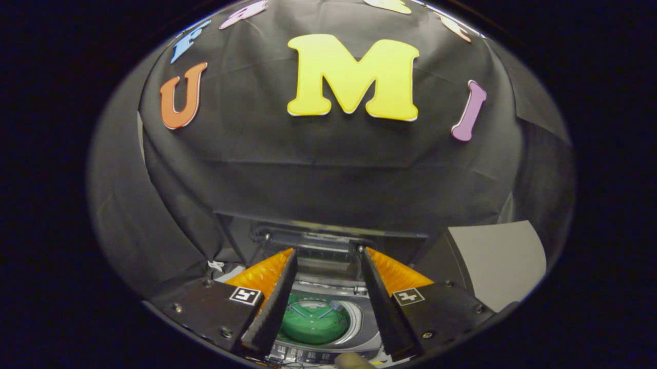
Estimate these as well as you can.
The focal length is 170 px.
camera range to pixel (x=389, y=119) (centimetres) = 40.0
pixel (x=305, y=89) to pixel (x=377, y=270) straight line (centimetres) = 44.5
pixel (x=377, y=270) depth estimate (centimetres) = 10.3
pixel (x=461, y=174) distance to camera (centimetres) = 50.0
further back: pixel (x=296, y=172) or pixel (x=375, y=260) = pixel (x=296, y=172)
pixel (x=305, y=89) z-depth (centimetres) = 34.9
